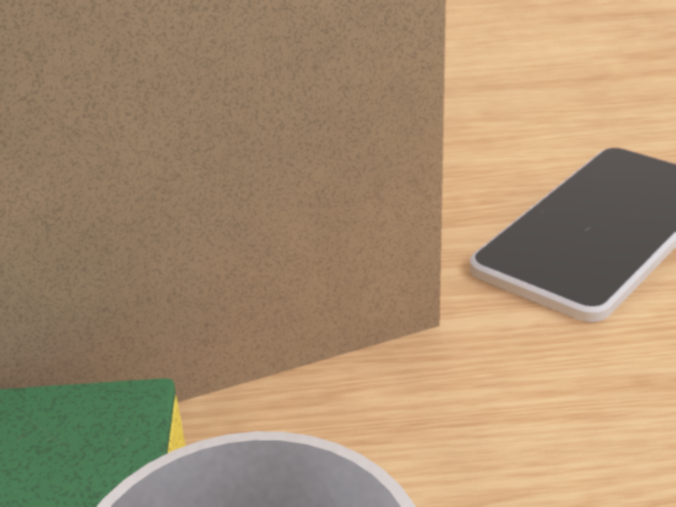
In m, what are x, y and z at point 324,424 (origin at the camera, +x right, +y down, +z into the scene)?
(-0.005, 0.065, 0.371)

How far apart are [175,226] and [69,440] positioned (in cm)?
8.2

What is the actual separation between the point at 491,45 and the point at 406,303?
33.1 centimetres

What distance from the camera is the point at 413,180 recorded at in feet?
1.23

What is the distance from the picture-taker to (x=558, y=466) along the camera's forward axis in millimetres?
348

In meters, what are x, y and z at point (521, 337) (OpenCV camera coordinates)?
(0.078, 0.035, 0.410)

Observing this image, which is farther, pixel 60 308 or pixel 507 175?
pixel 507 175

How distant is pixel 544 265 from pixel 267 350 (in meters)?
0.14

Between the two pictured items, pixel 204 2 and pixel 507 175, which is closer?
pixel 204 2

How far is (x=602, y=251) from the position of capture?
0.45 m

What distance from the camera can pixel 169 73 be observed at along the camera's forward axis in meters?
0.31

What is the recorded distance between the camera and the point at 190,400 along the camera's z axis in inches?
15.20

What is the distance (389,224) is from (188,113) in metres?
0.10

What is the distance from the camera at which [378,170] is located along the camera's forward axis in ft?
1.20

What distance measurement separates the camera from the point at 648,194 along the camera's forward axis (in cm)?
48.6

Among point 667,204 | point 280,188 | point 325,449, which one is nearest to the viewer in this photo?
point 325,449

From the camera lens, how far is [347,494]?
0.789 ft
